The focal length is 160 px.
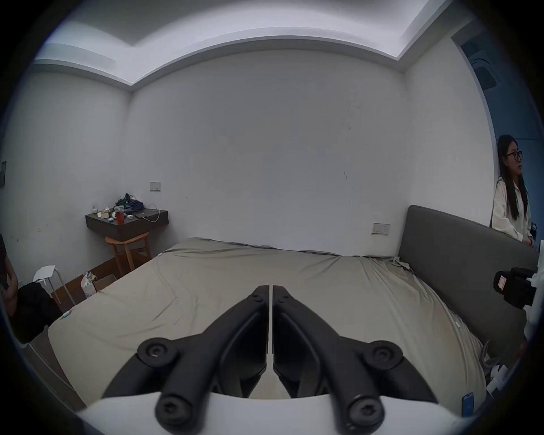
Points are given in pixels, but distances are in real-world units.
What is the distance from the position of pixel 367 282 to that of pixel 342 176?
794mm

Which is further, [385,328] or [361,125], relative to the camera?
[361,125]

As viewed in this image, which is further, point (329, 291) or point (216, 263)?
point (216, 263)

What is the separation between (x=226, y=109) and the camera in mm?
1145

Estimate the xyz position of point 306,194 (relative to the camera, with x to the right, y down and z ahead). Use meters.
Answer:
(0.269, -0.179, 1.219)

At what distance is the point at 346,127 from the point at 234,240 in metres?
1.327

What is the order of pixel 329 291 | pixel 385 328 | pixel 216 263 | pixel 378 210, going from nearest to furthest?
pixel 385 328 < pixel 329 291 < pixel 216 263 < pixel 378 210

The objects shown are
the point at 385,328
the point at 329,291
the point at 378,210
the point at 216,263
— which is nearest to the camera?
the point at 385,328

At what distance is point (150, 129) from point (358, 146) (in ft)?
6.809

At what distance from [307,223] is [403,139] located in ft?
3.801

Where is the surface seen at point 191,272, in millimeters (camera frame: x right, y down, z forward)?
(-493, 333, 871)

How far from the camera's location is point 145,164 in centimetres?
135.5

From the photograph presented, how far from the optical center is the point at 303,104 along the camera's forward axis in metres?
1.063

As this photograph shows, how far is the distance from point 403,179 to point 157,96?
263.3 centimetres

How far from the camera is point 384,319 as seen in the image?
0.538 metres

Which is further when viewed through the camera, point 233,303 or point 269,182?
point 269,182

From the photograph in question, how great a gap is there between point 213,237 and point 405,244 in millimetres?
1731

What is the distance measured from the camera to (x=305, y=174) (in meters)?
1.187

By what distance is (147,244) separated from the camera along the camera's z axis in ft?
4.096

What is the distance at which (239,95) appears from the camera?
1.103 m

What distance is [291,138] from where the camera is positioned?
1142 mm

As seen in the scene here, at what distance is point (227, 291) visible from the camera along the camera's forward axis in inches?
29.46

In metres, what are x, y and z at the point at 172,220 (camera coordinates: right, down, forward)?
(-1.012, 0.021, 1.437)
